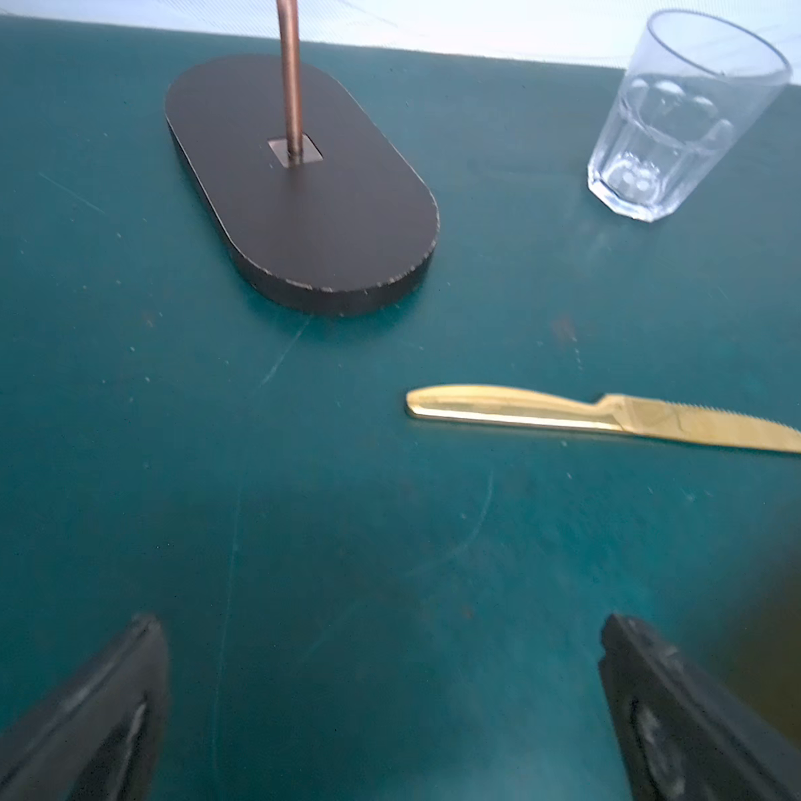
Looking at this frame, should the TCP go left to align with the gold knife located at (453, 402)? no
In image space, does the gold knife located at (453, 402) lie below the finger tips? no
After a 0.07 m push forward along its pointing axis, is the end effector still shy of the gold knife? yes
